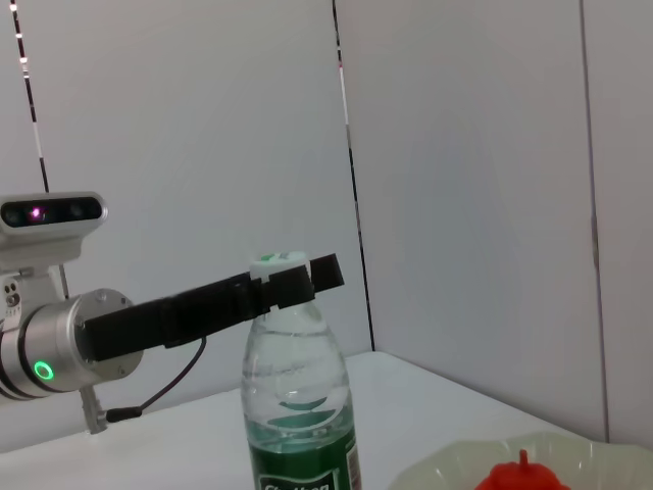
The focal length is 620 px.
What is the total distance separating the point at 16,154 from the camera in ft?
2.370

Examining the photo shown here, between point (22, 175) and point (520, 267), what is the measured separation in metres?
0.574

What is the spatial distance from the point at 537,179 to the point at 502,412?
0.840 feet

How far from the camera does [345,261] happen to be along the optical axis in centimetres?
92.6

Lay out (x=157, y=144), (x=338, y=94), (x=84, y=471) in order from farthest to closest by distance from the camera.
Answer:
(x=338, y=94), (x=157, y=144), (x=84, y=471)

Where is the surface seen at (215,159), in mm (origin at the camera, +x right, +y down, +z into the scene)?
(-158, -116, 828)

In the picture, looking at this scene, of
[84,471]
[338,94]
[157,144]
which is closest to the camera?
[84,471]

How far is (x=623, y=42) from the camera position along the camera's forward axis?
508mm

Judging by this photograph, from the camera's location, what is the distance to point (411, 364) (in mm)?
864

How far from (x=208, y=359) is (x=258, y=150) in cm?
29.5

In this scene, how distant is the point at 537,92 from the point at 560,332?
237 millimetres

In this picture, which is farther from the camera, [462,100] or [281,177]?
[281,177]

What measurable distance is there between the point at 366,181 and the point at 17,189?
448 mm

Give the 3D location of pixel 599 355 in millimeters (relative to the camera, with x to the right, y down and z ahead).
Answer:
(250, 103, 587)

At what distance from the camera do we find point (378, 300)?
92.5 cm

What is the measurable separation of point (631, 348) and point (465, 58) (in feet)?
1.113

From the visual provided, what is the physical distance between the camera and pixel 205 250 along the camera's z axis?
83.1 centimetres

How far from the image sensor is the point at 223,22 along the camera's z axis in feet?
2.688

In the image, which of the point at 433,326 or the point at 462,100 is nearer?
the point at 462,100

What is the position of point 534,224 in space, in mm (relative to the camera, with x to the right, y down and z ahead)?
(203, -23, 628)

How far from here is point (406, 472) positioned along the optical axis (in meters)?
0.460

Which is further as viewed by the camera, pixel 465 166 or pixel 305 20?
pixel 305 20

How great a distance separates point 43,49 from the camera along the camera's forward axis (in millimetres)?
730
